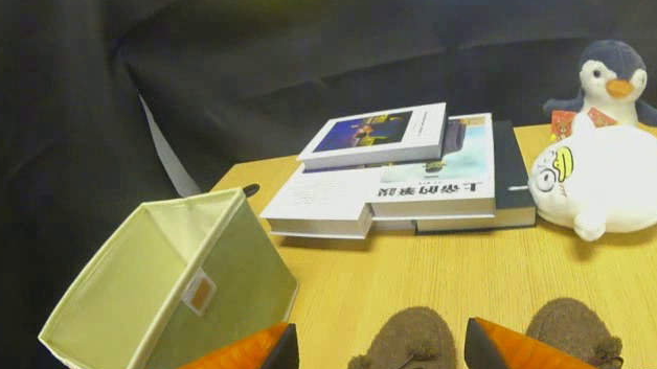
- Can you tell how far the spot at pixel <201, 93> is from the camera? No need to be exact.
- 920 mm
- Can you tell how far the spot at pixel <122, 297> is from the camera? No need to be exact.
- 376 mm
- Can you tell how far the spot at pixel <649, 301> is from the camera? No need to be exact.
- 207 mm
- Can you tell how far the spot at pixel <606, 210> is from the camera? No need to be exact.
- 277 mm
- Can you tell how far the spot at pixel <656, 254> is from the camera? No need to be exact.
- 244 mm
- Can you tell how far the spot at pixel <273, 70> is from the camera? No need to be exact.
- 812 mm
